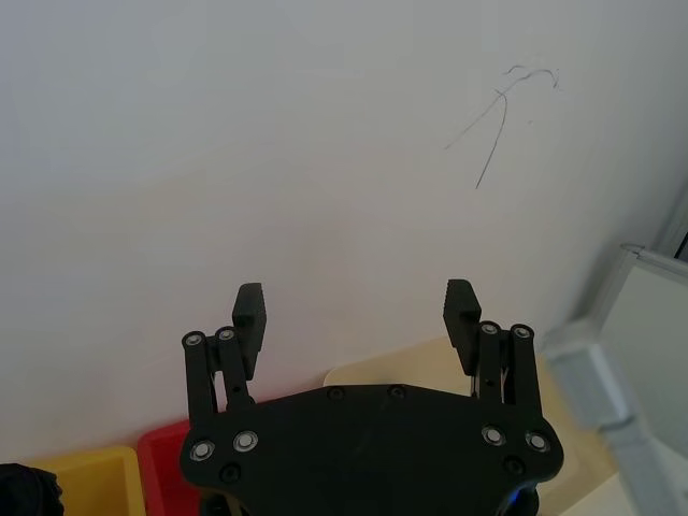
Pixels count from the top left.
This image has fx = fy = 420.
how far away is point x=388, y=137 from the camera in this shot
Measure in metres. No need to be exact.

0.40 metres.

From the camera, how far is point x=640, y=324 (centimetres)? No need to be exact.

71 centimetres.

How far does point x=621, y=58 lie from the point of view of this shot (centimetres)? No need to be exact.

53 centimetres.

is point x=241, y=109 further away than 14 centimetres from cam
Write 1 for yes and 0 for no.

1

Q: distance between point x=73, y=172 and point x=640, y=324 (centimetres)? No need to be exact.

82 centimetres.

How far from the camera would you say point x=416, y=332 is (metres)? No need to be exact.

0.57 metres.

